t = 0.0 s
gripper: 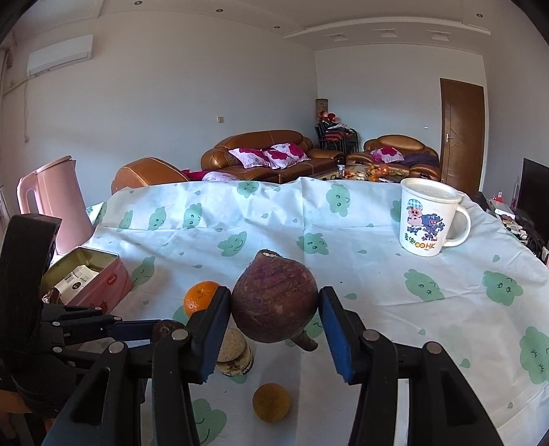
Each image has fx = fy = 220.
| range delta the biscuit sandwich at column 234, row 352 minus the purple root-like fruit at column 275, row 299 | 4 centimeters. |
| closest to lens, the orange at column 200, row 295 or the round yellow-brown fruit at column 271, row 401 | The round yellow-brown fruit. |
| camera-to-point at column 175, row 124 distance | 233 centimeters. |
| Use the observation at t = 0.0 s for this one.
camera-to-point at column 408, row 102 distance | 306 centimeters. |
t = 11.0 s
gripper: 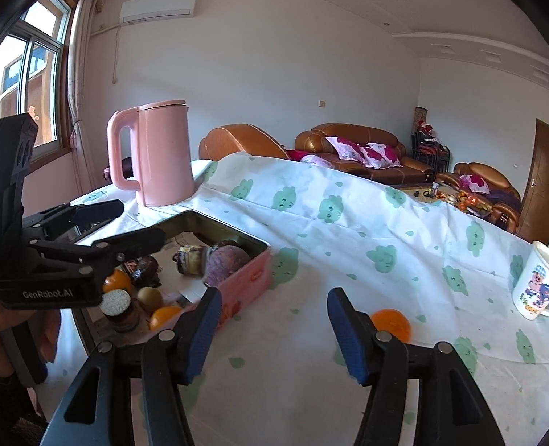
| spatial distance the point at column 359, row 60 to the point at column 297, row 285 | 365 centimeters. |
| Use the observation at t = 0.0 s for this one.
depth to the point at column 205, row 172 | 163 centimeters. |
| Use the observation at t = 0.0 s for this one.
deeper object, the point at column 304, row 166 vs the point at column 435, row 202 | The point at column 304, row 166. |
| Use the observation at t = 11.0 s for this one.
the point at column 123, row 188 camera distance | 36 centimeters. |
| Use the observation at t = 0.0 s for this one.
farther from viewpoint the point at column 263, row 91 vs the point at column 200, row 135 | The point at column 263, row 91. |
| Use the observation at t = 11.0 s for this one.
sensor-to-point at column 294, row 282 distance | 24 centimeters. |
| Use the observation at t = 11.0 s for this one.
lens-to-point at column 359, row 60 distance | 253 centimeters. |
